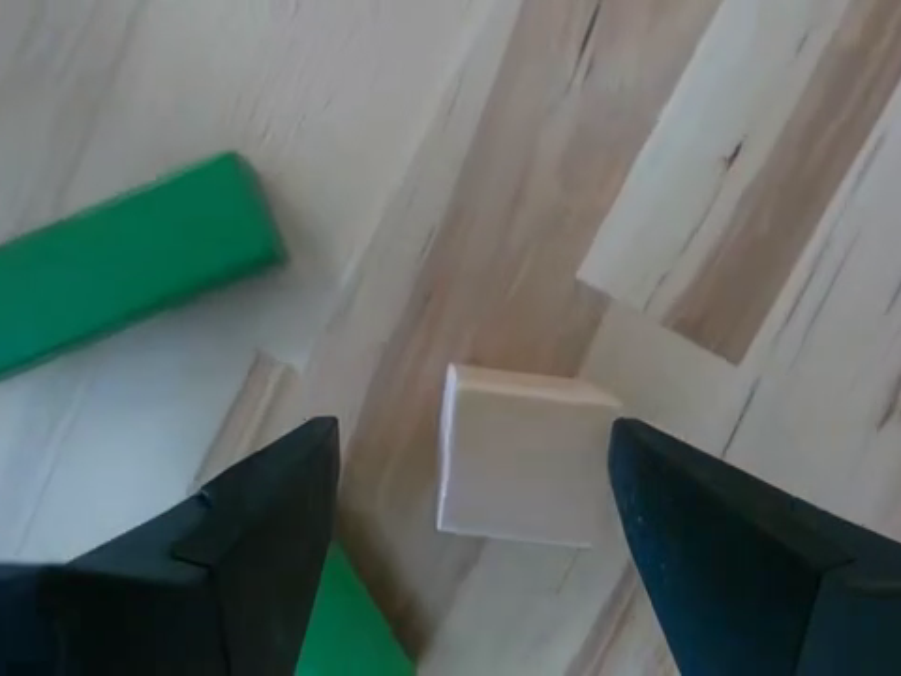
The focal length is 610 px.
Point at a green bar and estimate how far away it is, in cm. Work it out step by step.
Location: (177, 237)
Edges: (68, 218), (114, 329)
Apparent size = √((114 - 68)² + (329 - 218)²) = 120 px
Real size ≈ 2.4 cm
Distance from the camera = focal length × real size / apparent size = 610 × 2.4 / 120 = 12.2 cm
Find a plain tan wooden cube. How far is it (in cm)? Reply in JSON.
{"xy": [524, 434], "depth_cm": 11.9}
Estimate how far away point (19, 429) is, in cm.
13.6
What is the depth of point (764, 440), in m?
0.141
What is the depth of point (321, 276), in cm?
13.5
